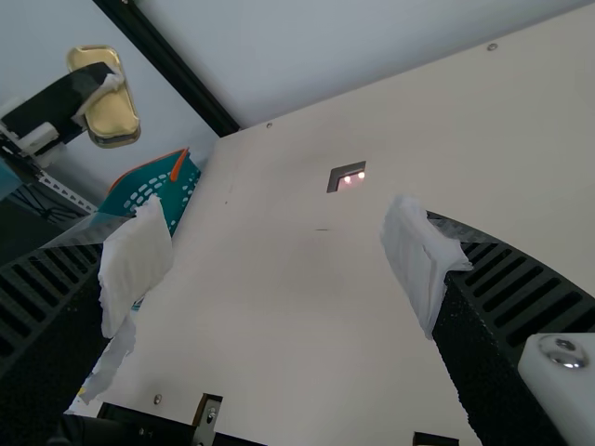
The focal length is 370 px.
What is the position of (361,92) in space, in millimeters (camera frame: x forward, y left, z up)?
(676, -116, 242)

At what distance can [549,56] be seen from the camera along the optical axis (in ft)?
1.600

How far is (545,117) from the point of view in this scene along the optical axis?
0.443 meters

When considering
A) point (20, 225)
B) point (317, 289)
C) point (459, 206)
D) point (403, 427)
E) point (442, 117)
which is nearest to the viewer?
point (403, 427)

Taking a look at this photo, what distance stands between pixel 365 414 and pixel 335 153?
402 millimetres

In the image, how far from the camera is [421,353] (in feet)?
1.225

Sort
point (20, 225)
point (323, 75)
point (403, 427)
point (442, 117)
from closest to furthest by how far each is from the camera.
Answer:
point (403, 427), point (442, 117), point (323, 75), point (20, 225)

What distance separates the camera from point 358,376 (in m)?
0.395

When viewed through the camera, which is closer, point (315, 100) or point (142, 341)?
point (142, 341)

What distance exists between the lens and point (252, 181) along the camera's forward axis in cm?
71.0

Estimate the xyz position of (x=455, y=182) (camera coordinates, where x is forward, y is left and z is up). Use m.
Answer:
(0.462, -0.199, 0.051)

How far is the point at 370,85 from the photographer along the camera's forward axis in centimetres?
67.1

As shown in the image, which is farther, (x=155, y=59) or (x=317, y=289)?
(x=155, y=59)

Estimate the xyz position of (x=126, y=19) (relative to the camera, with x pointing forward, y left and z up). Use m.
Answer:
(0.694, 0.330, 0.390)

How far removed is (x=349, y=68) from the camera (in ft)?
2.309

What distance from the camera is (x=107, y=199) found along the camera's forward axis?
93.5 cm

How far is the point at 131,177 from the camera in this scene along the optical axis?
3.177 feet

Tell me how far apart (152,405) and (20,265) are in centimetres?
54.5

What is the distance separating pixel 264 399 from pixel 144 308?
0.340 metres

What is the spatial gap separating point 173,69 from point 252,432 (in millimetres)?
694

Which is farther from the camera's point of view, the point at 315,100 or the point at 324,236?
the point at 315,100

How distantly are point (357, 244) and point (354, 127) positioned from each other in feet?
0.782

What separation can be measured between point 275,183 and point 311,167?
7.6 centimetres
